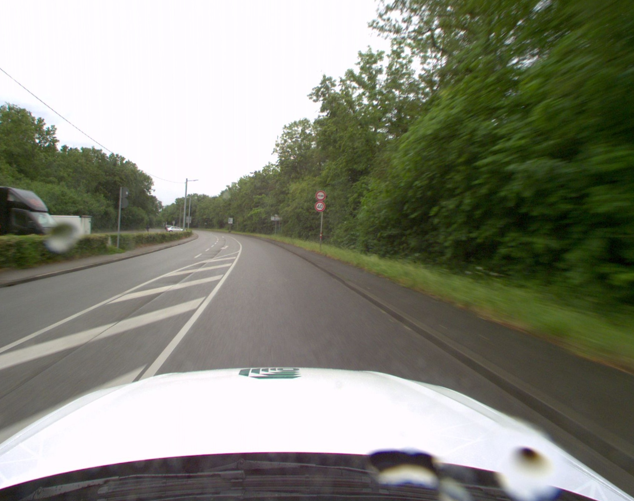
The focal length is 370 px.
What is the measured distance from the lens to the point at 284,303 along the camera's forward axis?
762 cm

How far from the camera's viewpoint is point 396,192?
43.5ft

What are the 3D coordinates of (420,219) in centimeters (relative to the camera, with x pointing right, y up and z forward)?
(361, 115, 1400)

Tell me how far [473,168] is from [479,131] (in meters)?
1.05

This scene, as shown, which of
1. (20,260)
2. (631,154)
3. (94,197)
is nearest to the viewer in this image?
(631,154)

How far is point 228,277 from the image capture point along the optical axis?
11.5 meters

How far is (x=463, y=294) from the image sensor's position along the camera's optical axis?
726 centimetres

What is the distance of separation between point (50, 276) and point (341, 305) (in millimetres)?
9297

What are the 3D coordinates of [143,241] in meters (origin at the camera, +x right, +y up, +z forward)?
(-13.11, 0.66, 26.11)

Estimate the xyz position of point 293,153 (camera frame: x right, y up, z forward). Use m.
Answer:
(-3.22, 12.28, 46.44)

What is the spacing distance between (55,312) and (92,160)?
225ft

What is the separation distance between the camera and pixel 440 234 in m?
11.9

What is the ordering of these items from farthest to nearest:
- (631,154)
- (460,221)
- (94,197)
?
(94,197)
(460,221)
(631,154)

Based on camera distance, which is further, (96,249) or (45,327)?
(96,249)

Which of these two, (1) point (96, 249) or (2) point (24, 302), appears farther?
(1) point (96, 249)

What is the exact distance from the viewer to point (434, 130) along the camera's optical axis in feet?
28.7

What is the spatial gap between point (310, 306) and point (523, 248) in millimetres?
5068

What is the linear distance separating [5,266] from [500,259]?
14.7m

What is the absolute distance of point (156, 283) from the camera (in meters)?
10.1

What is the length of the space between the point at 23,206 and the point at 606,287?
19.7 meters

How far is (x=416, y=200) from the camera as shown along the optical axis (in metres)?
13.2

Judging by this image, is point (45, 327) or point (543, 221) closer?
point (45, 327)

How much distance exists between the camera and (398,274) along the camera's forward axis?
10305 mm
